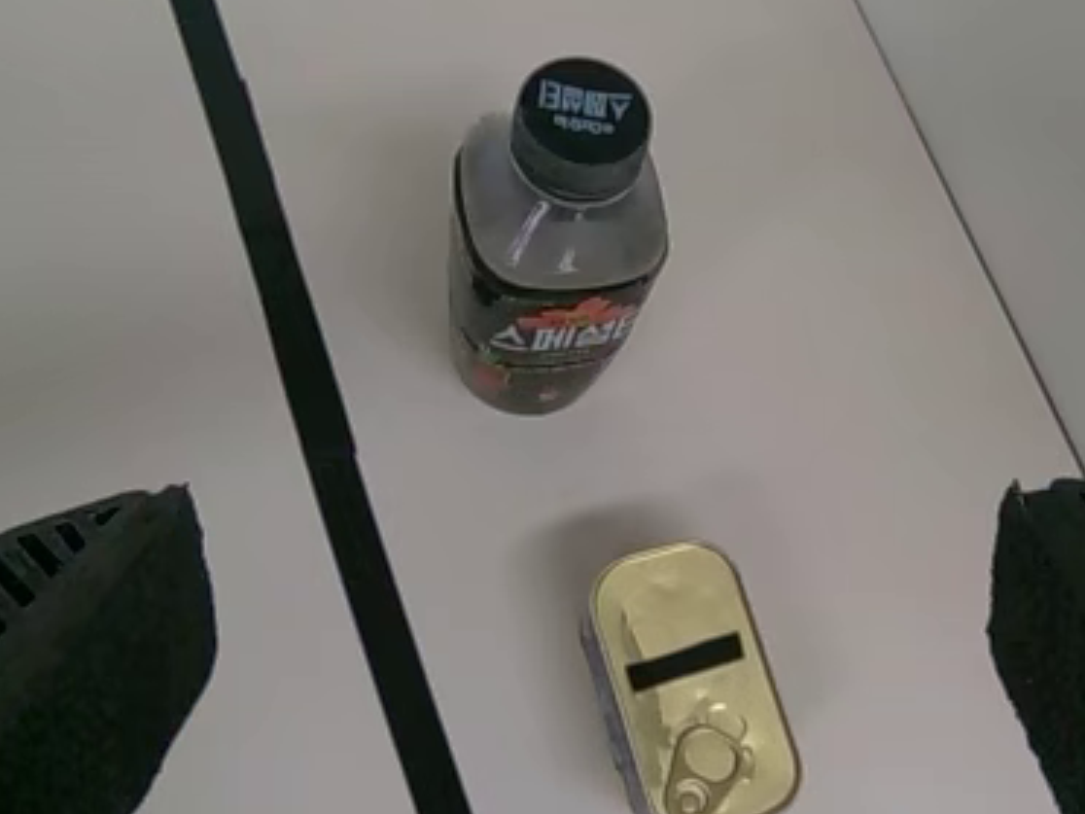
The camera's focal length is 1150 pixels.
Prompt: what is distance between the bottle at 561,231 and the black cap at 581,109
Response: 3.8 centimeters

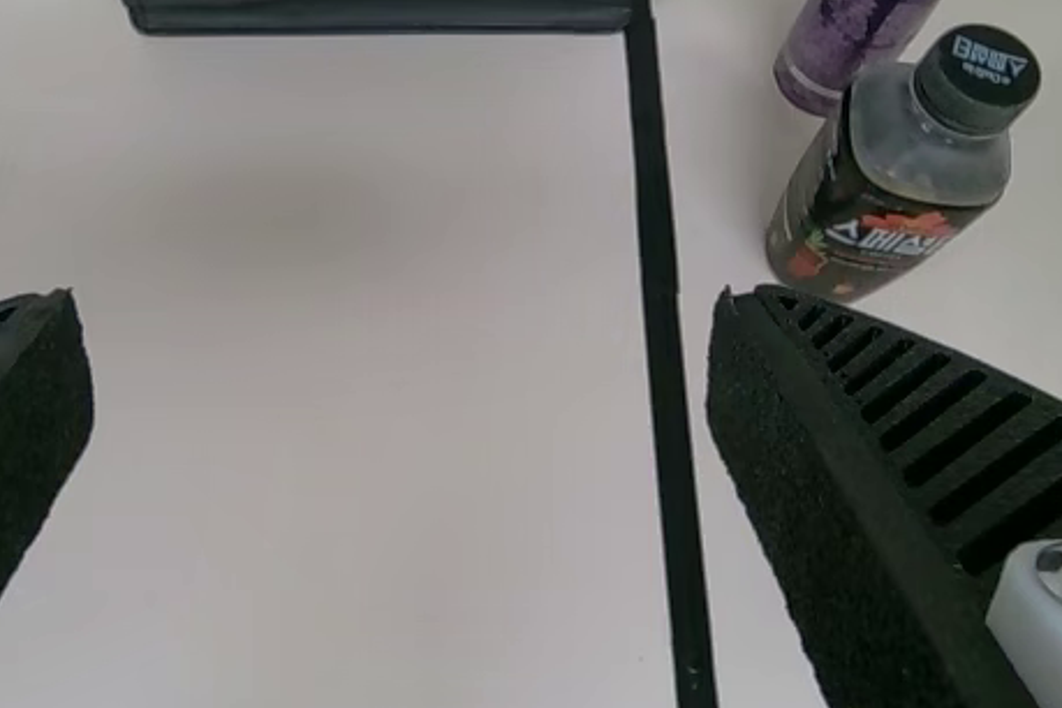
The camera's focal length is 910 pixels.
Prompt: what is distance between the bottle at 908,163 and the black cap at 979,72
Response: 4.3 centimeters

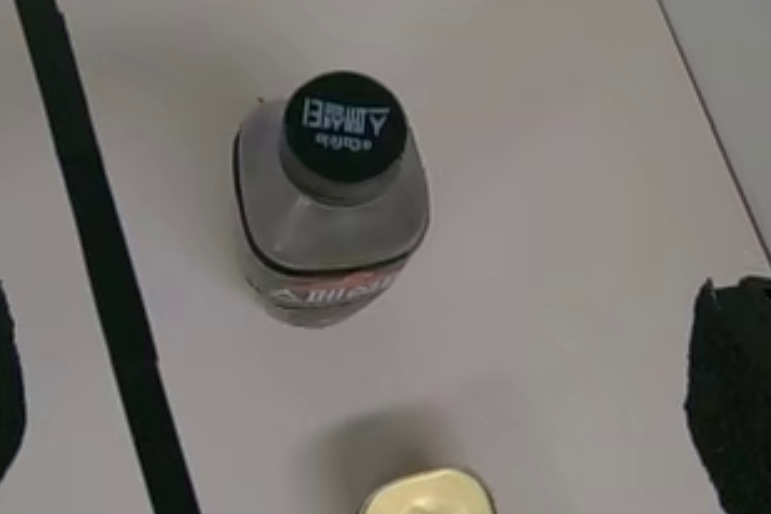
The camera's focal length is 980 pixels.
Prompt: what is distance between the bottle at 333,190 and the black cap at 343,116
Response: 2.3 centimeters

